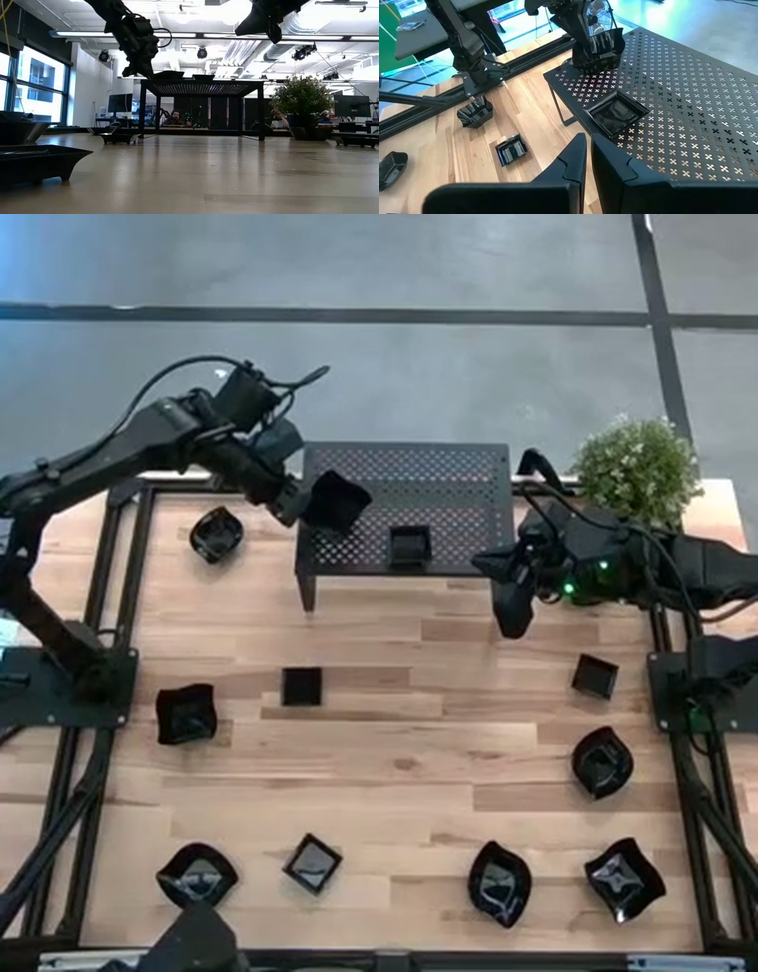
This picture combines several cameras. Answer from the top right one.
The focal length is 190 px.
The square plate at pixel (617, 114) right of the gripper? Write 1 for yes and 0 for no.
1
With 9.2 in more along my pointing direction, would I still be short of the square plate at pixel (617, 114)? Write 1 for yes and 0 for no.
0
